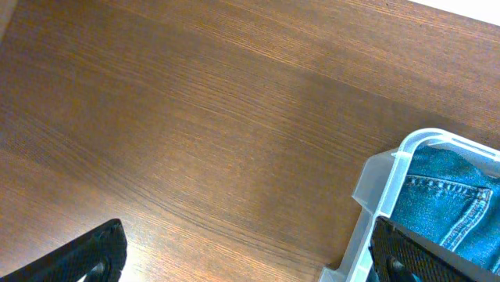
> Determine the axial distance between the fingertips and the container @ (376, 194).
4.9 inches
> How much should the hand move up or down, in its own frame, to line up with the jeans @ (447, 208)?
down 3.0 inches
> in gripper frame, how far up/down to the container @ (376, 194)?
down 3.1 inches
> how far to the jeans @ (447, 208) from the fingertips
8.4 inches
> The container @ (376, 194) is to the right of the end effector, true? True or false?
true
